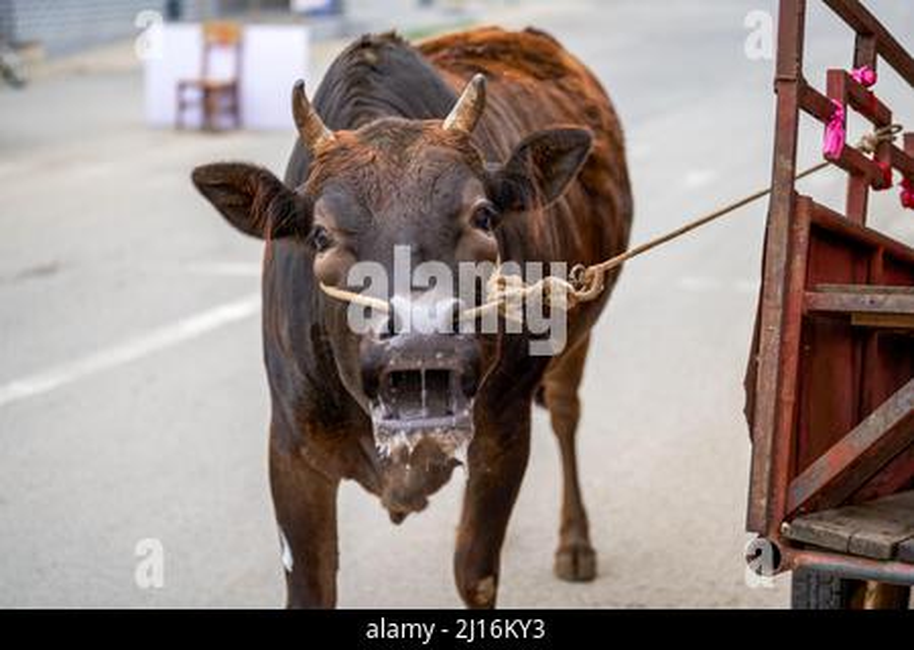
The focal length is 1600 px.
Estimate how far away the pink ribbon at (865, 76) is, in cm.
439.5
